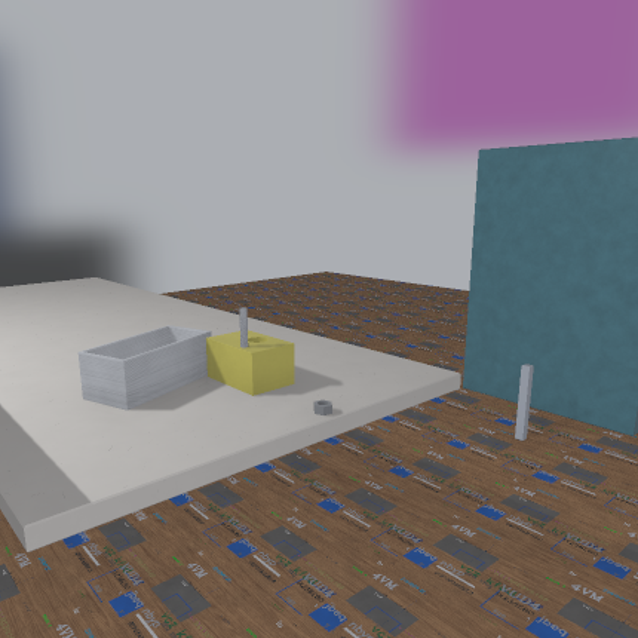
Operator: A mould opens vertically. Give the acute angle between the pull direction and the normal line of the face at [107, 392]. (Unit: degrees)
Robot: 90°
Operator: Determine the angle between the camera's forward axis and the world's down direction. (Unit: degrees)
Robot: 78°
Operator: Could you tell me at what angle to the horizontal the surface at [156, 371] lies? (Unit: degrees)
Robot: 90°
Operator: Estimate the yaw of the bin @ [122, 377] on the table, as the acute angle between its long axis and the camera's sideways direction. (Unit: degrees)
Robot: 63°
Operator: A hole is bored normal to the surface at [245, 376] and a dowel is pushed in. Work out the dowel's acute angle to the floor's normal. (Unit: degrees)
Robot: 90°
